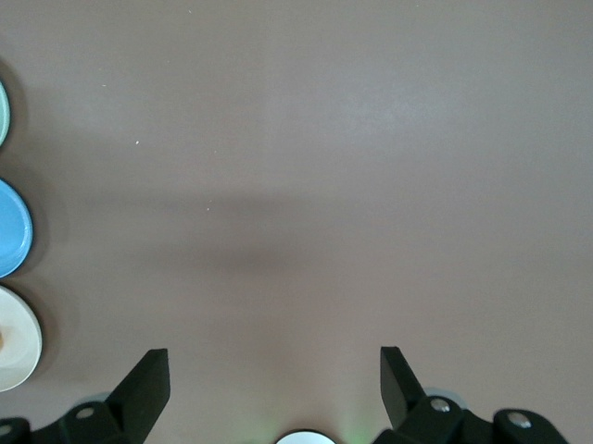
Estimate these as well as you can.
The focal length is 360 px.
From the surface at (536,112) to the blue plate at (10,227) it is 89.5 cm.
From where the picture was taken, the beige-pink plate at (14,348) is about 67.1 cm away.
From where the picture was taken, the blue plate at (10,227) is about 62.4 cm away.
